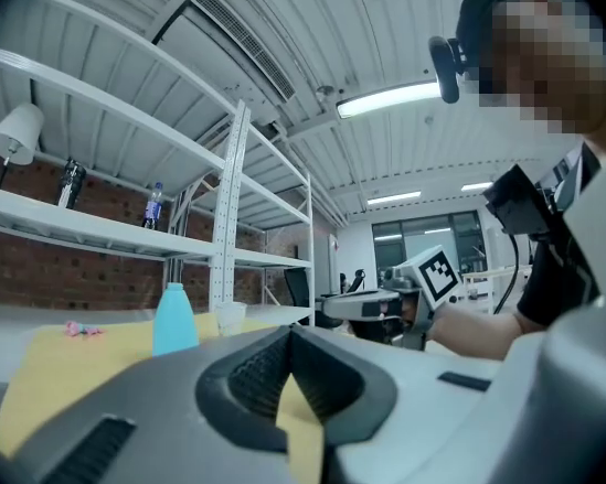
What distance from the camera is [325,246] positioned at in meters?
2.344

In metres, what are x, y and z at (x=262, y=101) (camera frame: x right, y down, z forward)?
(-0.374, -1.363, 1.312)

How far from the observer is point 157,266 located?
863 mm

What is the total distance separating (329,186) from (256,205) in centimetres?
269.1

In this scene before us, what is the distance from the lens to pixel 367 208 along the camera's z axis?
459.1cm

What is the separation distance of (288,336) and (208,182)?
159.7cm

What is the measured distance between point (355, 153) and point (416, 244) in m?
3.310

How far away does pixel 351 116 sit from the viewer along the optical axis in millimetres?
1469

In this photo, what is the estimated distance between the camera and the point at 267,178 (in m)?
1.516

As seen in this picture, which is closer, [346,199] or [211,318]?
[211,318]

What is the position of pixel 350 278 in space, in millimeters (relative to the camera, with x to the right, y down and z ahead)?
(1375, 1049, 4699)

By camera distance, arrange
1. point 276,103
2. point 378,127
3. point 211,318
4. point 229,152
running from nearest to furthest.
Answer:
point 211,318 < point 229,152 < point 276,103 < point 378,127

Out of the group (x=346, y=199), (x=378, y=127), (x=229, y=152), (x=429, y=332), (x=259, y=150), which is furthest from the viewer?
(x=346, y=199)

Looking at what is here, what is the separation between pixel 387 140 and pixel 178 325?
9.807 feet

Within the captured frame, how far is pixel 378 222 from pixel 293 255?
10.962ft

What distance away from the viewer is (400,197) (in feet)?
10.111

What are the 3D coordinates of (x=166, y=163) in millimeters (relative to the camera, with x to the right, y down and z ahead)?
(-676, -398, 638)

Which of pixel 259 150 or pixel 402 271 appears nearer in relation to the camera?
pixel 402 271

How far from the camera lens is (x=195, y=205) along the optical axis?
43.43 inches

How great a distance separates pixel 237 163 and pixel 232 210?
10.68 inches

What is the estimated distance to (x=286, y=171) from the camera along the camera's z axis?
142.3 cm

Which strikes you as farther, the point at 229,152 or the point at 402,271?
the point at 229,152

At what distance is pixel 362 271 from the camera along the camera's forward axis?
116.10 inches
